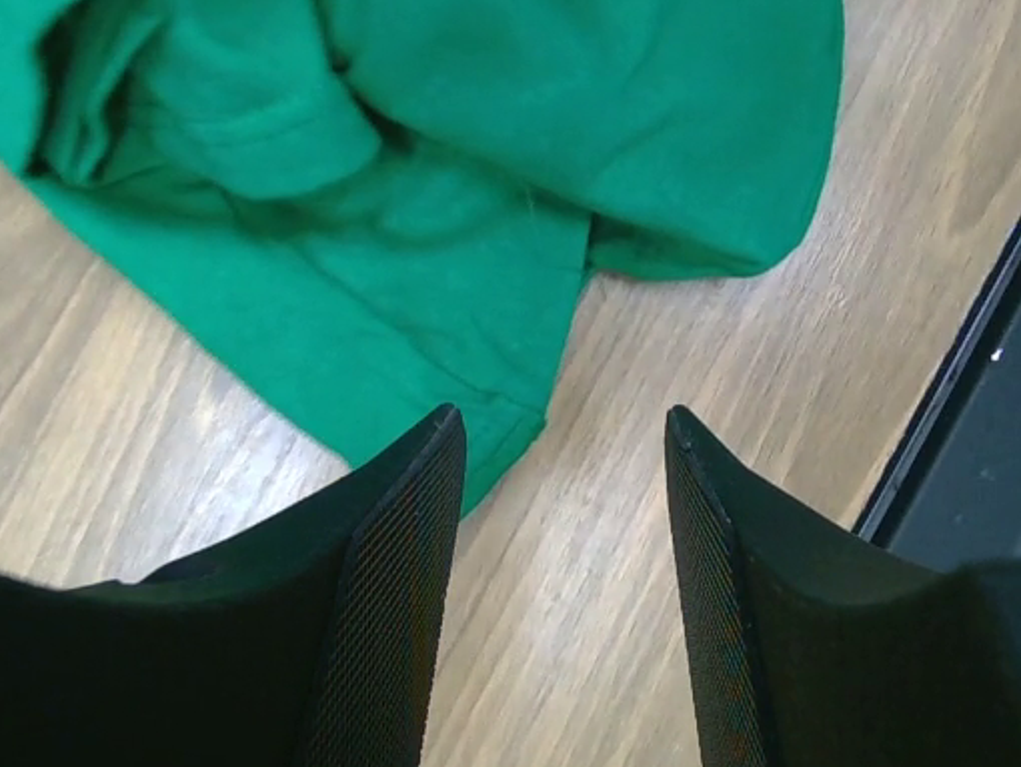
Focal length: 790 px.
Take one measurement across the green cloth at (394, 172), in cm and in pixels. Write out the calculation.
True size: about 20.1 cm
Edges: (17, 172), (823, 172)
Size in the image = 823 - 17 = 806 px
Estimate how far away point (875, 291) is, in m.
0.24
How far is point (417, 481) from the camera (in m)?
0.11
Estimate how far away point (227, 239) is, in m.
0.19
